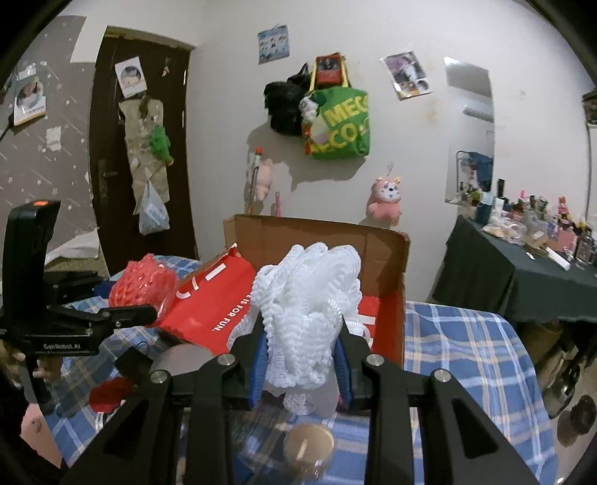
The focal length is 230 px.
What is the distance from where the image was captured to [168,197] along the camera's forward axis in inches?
54.45

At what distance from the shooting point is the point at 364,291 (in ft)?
1.421

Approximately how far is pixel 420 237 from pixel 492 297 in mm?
649

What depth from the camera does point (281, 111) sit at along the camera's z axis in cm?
96.7

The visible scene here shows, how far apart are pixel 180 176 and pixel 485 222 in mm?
1929

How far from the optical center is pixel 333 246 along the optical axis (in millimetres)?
421

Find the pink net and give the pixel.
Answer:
(144, 285)

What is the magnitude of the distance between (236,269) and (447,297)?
1102 millimetres

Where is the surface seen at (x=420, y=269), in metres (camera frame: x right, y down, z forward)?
(0.731, 0.061, 1.238)

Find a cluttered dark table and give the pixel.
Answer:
(522,269)

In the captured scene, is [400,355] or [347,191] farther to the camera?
[347,191]

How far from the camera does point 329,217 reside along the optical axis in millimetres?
1312

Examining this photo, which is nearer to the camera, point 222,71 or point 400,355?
point 400,355

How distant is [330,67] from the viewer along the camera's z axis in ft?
2.815

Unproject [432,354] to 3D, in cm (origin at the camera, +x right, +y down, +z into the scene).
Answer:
(20.1, 14.4, 28.0)

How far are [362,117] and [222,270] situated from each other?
0.952 m

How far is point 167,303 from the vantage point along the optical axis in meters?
0.187

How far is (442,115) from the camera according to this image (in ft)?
2.789

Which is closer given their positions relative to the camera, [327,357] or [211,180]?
[327,357]
